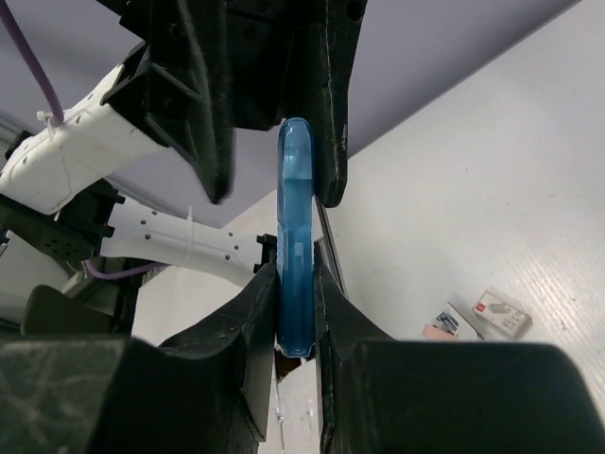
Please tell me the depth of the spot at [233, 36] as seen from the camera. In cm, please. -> Roughly 16.4 cm
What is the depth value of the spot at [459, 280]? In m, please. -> Roughly 0.484 m
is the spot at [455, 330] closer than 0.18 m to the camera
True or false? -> False
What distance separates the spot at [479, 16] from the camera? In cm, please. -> Roughly 61.5 cm
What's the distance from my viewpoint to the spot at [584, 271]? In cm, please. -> Roughly 40.3 cm
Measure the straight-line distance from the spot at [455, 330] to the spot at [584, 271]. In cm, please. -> Roughly 15.3 cm
